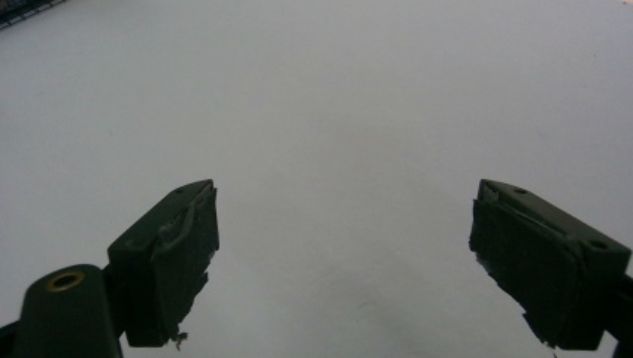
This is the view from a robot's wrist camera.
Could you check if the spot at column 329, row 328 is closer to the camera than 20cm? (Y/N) Y.
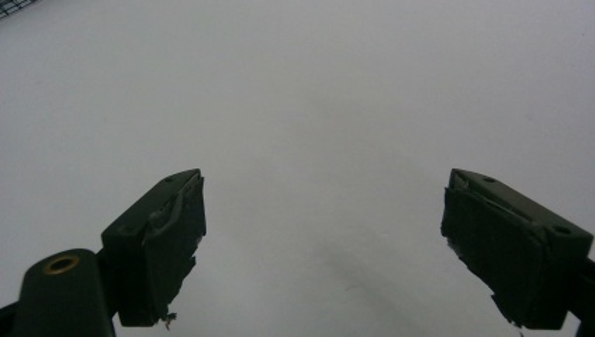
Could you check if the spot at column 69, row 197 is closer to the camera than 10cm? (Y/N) N.
